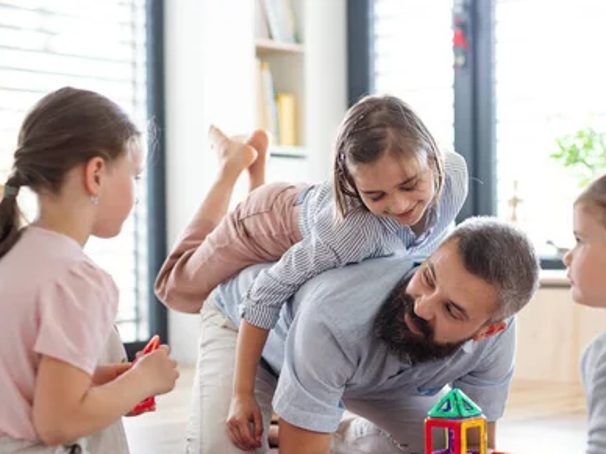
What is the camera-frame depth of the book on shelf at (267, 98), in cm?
473.4
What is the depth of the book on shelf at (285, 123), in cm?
479.3
